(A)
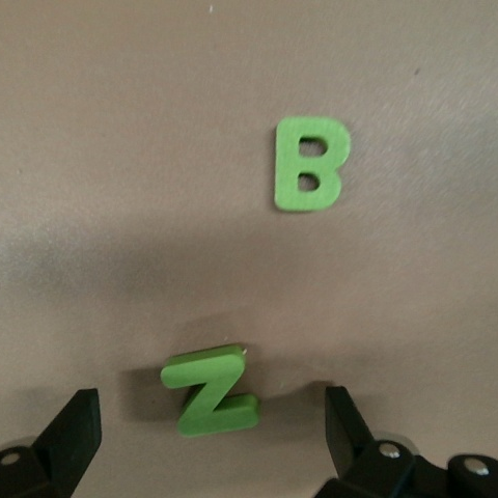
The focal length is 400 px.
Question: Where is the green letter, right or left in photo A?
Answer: Right

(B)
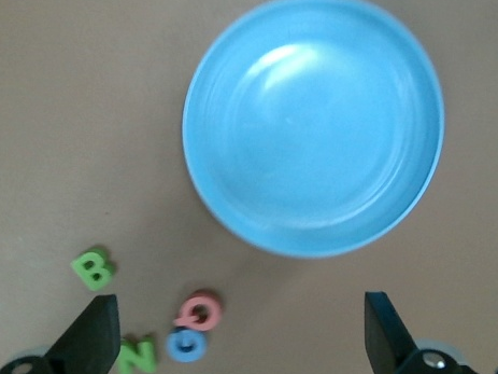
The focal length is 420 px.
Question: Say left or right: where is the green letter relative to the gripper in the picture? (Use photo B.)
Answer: Left

